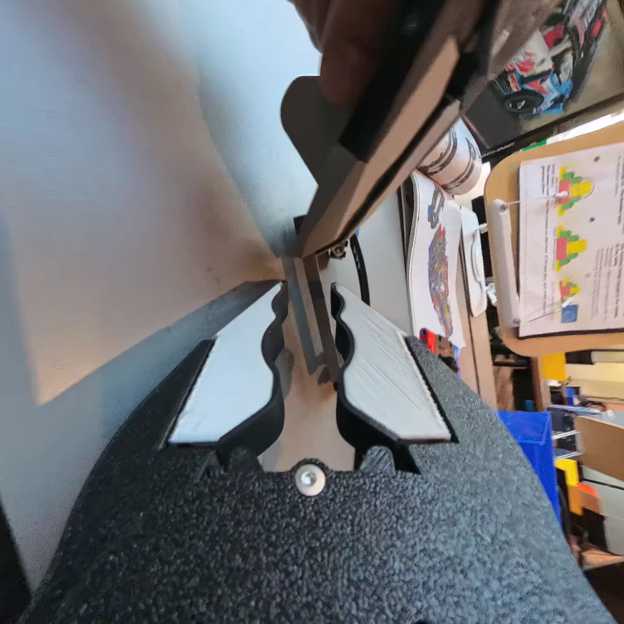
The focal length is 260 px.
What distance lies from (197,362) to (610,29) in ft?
2.198

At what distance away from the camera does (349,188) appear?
0.358 feet

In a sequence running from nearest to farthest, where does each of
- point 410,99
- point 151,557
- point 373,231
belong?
point 151,557 < point 410,99 < point 373,231

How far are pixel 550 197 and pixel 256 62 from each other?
464mm

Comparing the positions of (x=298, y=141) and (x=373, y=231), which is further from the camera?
(x=373, y=231)

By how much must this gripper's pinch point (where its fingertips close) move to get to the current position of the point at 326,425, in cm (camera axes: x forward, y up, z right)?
(3.2, -9.4, 1.1)

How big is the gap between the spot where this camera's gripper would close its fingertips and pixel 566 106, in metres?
0.552

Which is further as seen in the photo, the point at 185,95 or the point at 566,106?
the point at 566,106

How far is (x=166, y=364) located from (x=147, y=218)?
0.063 m

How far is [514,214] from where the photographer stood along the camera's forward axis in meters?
0.423

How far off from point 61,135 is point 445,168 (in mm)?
364

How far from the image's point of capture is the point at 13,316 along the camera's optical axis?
0.270 feet

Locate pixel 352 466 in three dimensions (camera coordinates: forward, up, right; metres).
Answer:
(0.204, -0.120, 0.032)

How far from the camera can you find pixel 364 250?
0.795 feet

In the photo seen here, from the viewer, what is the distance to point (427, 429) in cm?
6.5

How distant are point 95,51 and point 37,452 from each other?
0.148 m

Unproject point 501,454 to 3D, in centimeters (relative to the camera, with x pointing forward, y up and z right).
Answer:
(6.0, -3.3, 4.4)

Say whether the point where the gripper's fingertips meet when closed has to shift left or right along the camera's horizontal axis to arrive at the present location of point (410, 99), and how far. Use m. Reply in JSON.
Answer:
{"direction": "right", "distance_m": 0.033}

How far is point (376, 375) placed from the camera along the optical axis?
3.15 inches

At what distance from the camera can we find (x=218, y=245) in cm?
13.5

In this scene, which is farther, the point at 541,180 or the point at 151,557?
the point at 541,180

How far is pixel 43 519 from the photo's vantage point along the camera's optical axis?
83mm

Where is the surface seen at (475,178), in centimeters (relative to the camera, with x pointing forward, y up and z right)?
(39.5, 20.1, 24.6)

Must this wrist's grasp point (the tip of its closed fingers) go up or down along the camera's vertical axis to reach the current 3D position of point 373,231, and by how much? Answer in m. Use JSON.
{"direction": "up", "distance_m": 0.065}

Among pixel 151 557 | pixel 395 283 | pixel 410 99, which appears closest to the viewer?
pixel 151 557

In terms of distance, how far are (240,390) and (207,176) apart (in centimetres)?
11.4

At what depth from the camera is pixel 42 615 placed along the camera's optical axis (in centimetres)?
3.9
